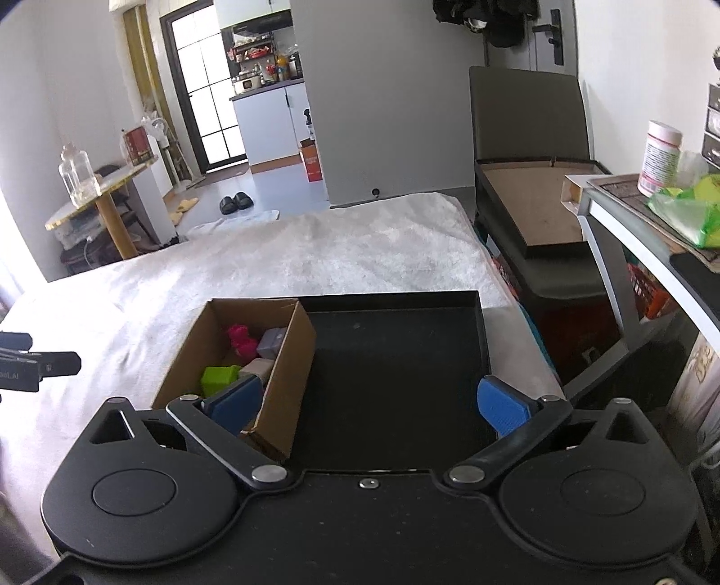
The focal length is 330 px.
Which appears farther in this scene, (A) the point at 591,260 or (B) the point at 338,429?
(A) the point at 591,260

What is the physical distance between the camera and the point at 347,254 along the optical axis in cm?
67.0

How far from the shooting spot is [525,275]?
565 millimetres

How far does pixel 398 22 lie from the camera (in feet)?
3.783

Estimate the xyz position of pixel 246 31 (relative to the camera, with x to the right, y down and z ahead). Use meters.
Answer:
(-1.039, -2.226, 2.026)

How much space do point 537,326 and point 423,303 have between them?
10.55 inches

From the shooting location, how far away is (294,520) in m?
0.044

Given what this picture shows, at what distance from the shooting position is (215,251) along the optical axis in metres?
0.786

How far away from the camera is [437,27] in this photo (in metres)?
1.165

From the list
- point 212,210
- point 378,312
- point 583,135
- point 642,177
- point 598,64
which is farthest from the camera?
point 212,210

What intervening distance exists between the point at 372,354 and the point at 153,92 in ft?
11.313

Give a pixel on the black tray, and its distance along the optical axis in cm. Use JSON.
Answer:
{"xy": [396, 360], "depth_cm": 44.4}

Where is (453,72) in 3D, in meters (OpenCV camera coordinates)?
(0.401, -1.075, 1.324)

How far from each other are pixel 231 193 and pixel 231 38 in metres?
1.555

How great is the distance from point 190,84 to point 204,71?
0.198 m

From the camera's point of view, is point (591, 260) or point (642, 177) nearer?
point (642, 177)

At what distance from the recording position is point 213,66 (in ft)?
7.757

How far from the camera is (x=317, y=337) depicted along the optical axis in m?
0.497
